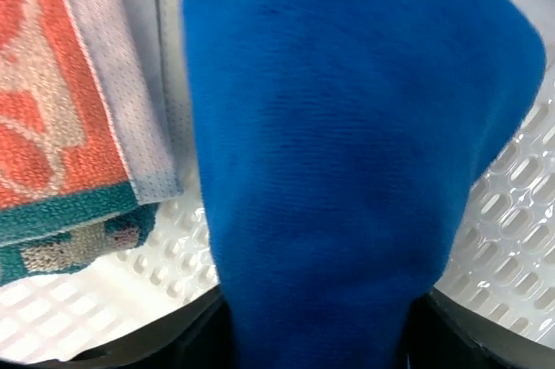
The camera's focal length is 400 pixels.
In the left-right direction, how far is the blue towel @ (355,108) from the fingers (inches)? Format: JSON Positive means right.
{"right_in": 0.3}
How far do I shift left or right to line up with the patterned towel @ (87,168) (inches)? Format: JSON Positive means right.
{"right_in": -2.6}
